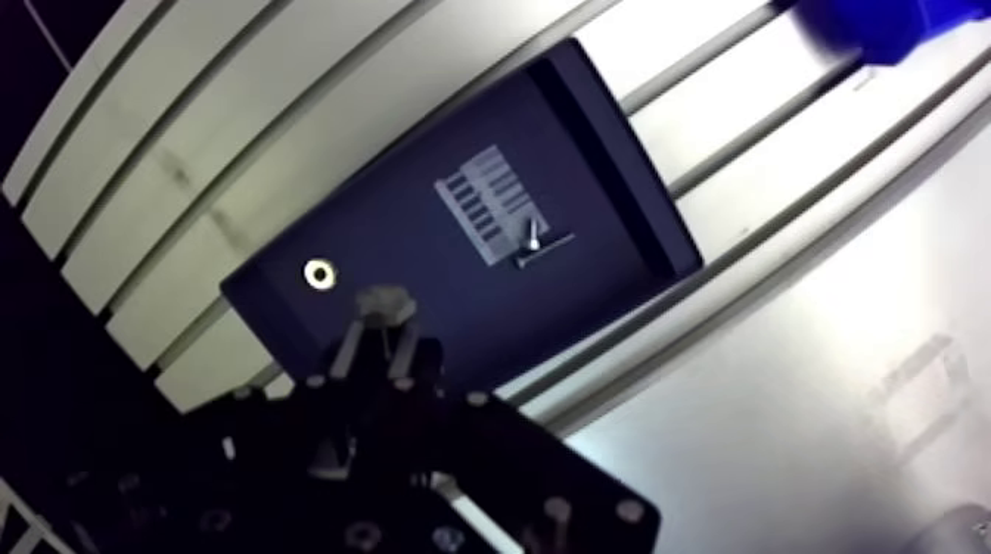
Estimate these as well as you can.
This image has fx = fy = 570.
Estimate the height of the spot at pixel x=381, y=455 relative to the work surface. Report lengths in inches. ~7 inches.
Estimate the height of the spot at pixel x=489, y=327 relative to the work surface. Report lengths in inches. ~0 inches.
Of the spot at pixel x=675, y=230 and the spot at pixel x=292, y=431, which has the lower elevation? The spot at pixel x=675, y=230.
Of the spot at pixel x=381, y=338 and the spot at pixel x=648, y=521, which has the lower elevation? The spot at pixel x=381, y=338.
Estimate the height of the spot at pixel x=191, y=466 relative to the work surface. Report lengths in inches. ~7 inches.
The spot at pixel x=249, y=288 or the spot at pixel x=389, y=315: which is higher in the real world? The spot at pixel x=389, y=315.
